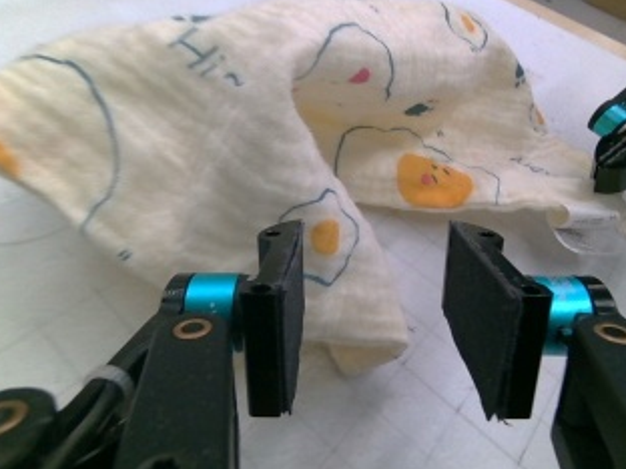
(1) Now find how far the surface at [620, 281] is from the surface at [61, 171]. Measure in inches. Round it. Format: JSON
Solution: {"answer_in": 9}
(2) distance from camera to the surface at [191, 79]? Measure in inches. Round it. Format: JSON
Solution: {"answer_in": 5}
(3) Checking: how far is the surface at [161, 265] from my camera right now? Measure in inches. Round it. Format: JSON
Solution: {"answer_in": 5}
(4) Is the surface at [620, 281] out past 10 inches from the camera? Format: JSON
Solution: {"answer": false}
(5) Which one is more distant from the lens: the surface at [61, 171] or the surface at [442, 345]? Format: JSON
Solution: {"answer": "surface at [442, 345]"}
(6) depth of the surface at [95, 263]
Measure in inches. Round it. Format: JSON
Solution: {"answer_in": 6}
